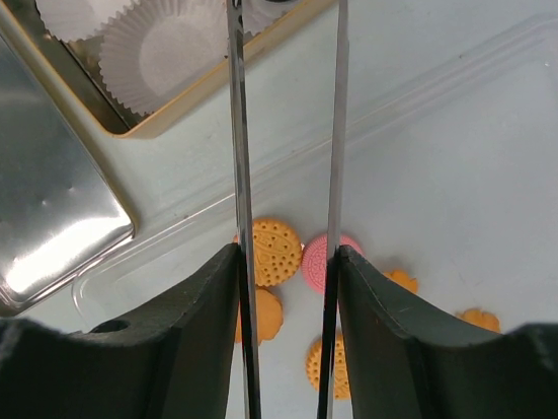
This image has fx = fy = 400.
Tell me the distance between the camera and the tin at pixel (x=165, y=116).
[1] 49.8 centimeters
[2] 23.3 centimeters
2
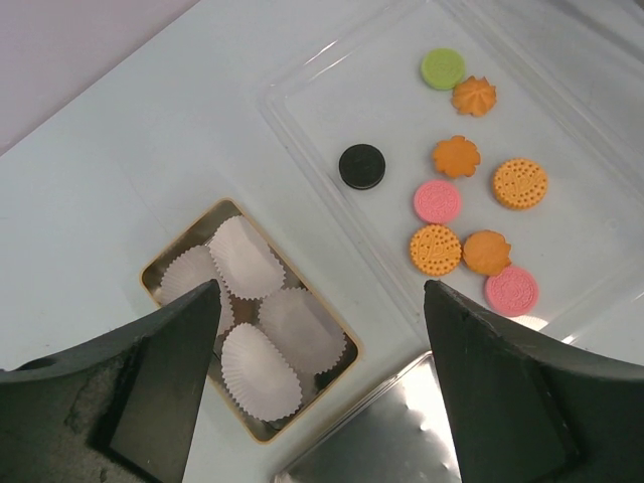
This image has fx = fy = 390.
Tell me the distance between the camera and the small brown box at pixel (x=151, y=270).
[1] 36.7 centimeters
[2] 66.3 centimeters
1
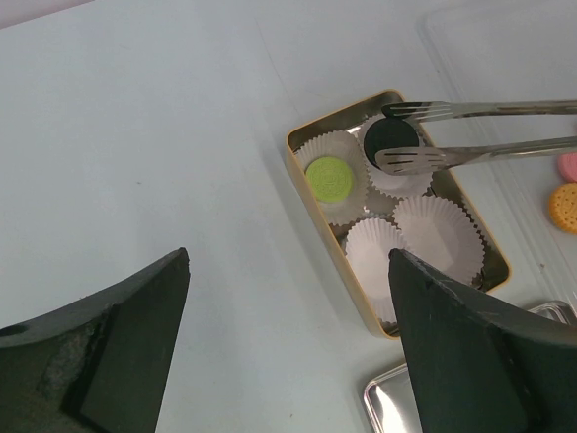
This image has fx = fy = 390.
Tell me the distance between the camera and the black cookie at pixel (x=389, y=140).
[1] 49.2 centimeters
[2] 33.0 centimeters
2
